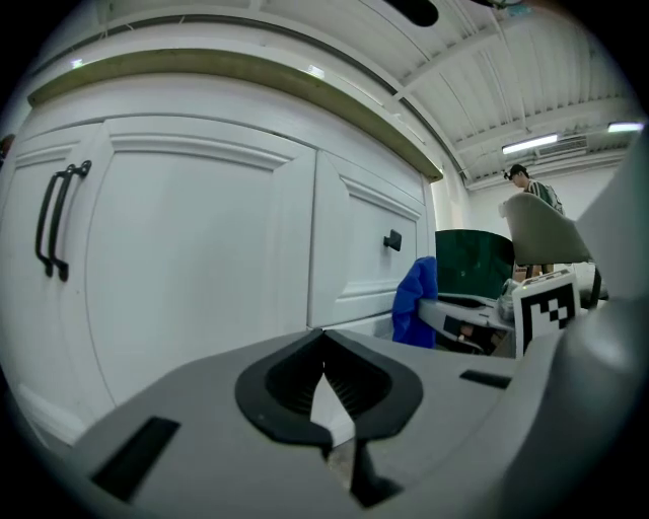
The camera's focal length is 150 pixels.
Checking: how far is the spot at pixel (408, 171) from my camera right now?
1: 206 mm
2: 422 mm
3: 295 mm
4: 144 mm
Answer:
3
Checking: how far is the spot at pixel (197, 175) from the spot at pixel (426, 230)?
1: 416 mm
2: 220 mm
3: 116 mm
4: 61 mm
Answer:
1
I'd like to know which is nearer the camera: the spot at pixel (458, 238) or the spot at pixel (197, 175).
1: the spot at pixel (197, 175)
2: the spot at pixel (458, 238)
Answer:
1
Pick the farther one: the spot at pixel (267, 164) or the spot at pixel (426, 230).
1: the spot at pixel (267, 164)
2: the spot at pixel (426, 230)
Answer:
2
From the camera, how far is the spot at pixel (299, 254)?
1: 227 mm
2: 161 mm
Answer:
2
